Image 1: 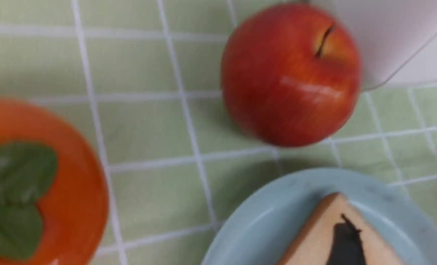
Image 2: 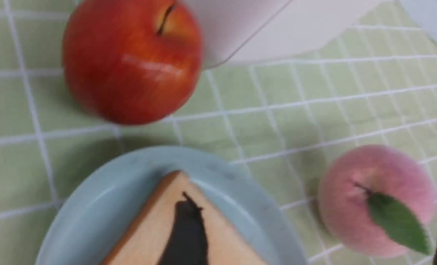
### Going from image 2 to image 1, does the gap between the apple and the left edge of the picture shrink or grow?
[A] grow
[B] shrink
[A]

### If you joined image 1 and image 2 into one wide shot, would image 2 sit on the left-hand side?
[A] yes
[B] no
[B]

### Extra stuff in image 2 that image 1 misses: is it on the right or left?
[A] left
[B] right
[B]

